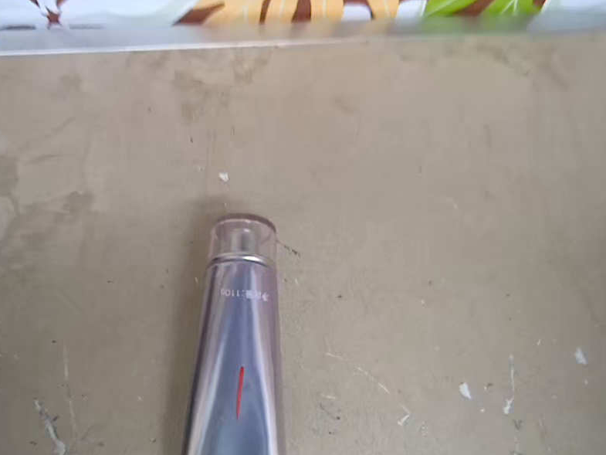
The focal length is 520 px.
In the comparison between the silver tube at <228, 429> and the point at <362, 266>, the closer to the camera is the silver tube at <228, 429>.
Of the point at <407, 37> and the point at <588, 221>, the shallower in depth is the point at <588, 221>.
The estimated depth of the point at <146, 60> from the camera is 32.6 cm.
